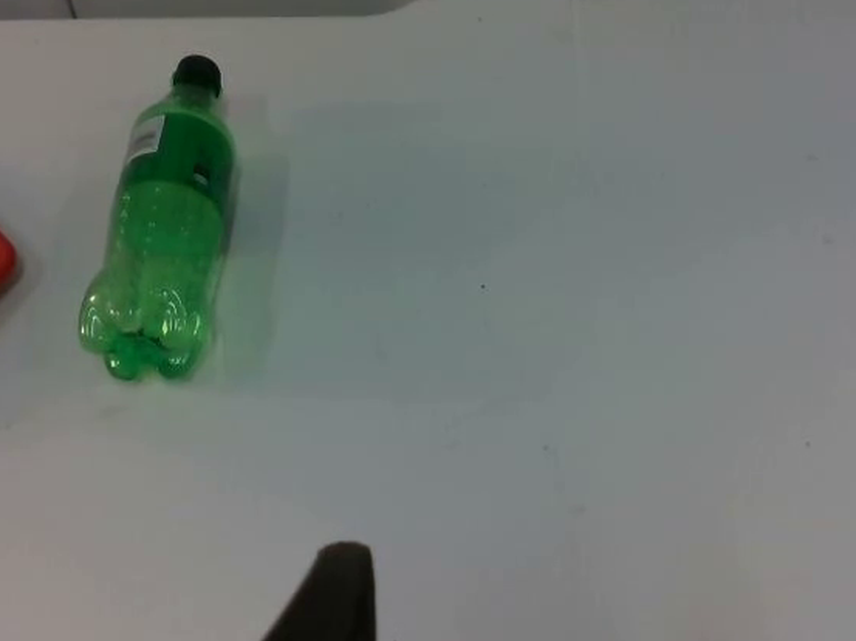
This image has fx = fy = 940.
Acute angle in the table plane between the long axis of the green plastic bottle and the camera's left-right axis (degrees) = 87
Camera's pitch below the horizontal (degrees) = 49
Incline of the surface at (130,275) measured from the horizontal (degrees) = 6
